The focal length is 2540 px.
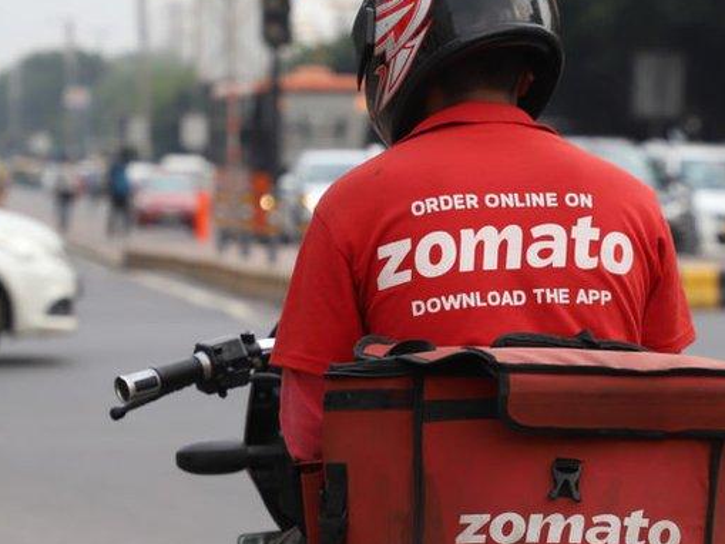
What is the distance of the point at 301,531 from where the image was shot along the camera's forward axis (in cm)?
331

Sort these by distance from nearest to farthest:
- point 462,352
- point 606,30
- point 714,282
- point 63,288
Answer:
point 462,352 < point 63,288 < point 714,282 < point 606,30

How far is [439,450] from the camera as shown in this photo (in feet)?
9.81

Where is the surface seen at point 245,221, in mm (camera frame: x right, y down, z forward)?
(-1329, -575, 29036)

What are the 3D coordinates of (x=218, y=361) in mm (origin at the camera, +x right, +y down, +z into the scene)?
(-204, 126, 3619)

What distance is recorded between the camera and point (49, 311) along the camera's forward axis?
1615 cm

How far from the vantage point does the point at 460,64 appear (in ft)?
11.4

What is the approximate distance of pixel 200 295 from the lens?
25.6 m

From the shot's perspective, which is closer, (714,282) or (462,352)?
(462,352)

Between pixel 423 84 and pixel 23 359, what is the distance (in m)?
13.5

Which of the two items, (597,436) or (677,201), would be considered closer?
(597,436)

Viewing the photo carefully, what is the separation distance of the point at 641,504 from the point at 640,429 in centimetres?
9

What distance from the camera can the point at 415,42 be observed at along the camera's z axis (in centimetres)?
344

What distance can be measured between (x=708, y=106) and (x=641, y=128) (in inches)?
156

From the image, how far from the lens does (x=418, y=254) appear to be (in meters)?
3.24

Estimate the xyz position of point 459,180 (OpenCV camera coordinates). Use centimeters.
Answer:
(13, -12, 328)

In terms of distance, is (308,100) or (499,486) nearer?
(499,486)

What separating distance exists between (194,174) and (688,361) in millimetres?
67374

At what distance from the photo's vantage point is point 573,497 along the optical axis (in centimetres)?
300

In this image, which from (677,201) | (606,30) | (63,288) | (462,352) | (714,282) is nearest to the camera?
(462,352)

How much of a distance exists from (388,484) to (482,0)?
74cm

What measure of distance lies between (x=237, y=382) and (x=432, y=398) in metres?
0.76

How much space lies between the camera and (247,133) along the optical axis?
1178 inches
